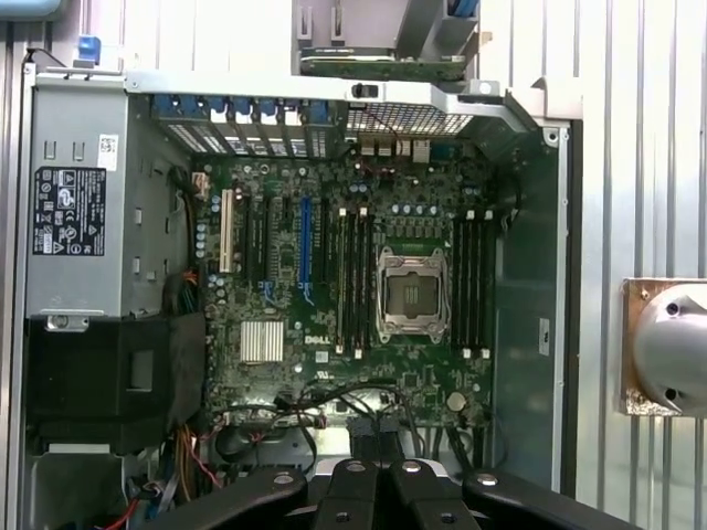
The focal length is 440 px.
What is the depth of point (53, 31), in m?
0.470
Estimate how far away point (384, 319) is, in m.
0.468
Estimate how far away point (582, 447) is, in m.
0.505
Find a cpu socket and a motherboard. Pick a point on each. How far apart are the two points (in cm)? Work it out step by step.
Cpu socket: pixel (413, 304), depth ≈ 47.0 cm
Motherboard: pixel (347, 267), depth ≈ 46.8 cm
Gap in the image plane ≈ 8.1 cm
Depth gap = 47.0 - 46.8 = 0.2 cm
Straight-line distance = √(gap in the image plane² + depth gap²) = √(8.1² + 0.2²) = 8.1 cm
